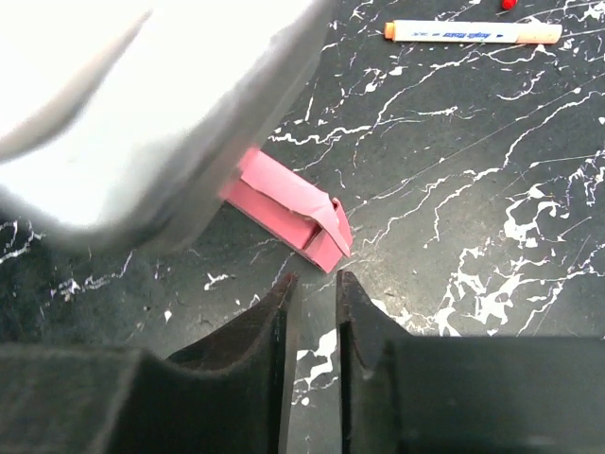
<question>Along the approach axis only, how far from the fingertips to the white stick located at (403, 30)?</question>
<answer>Estimated 19.9 centimeters.</answer>
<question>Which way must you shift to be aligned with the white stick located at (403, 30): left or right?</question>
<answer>Looks like right.</answer>
